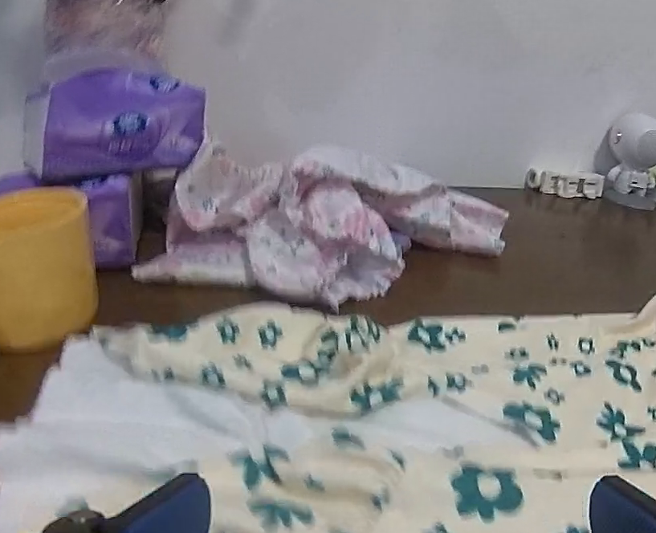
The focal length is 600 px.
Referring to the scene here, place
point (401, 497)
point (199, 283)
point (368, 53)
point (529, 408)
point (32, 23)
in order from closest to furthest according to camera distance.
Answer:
point (401, 497)
point (529, 408)
point (199, 283)
point (32, 23)
point (368, 53)

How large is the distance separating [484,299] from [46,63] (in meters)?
0.392

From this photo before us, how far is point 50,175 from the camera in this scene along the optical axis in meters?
0.409

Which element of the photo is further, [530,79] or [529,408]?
[530,79]

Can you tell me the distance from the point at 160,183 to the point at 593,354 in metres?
0.376

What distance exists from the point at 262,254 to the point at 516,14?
504 millimetres

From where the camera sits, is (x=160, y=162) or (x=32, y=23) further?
(x=32, y=23)

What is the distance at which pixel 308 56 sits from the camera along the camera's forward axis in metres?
0.669

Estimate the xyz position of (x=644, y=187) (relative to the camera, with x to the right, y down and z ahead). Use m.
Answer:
(0.445, -0.124, 0.762)

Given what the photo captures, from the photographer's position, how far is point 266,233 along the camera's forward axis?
17.40 inches

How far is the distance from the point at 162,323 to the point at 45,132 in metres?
0.169

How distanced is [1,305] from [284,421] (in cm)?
19.9

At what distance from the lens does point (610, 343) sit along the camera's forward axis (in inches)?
14.86

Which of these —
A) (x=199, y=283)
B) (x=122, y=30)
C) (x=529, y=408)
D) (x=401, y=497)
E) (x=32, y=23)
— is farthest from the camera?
(x=32, y=23)

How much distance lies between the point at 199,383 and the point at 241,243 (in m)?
0.200

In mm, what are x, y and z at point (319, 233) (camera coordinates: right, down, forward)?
(-6, -23, 427)

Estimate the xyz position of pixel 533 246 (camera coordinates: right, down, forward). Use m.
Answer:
(0.201, -0.022, 0.563)

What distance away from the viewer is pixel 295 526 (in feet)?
0.689

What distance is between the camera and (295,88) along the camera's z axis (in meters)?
0.681

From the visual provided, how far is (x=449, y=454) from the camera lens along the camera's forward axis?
241 millimetres

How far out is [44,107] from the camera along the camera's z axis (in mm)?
403

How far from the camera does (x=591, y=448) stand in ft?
0.863
